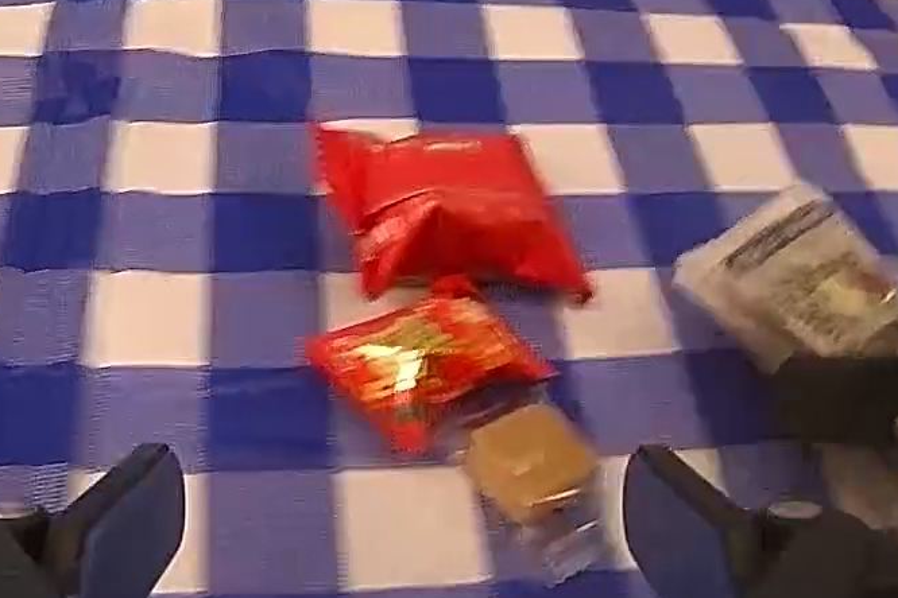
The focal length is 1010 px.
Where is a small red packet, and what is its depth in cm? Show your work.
Pixel: (430, 208)
Edge pixels: (452, 273), (454, 132)
Span in the image = √((454 − 452)² + (273 − 132)²) = 141 px
Actual span ≈ 3.4 cm
Distance = focal length × actual span ÷ span in the image = 1010 × 3.4 ÷ 141 = 24.4 cm
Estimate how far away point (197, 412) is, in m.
0.213
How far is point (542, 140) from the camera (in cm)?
28.7
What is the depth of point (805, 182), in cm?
28.7
